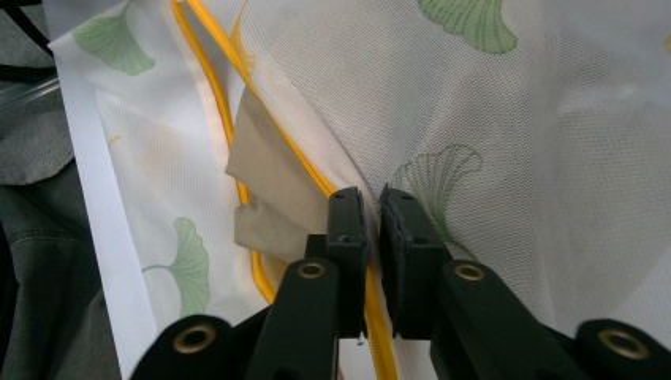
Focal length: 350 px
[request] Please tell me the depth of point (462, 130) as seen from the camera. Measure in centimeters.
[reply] 12.8 cm.
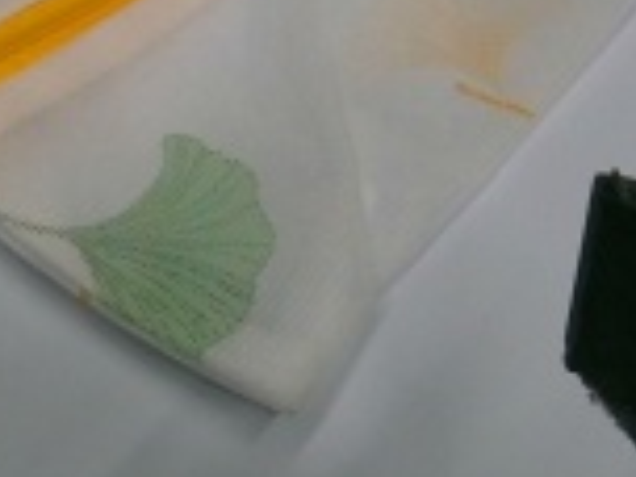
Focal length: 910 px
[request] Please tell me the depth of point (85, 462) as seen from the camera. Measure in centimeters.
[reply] 13.7 cm.
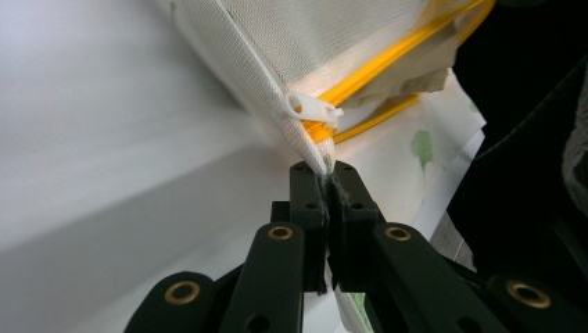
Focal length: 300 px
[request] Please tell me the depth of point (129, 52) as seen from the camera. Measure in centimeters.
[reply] 12.5 cm.
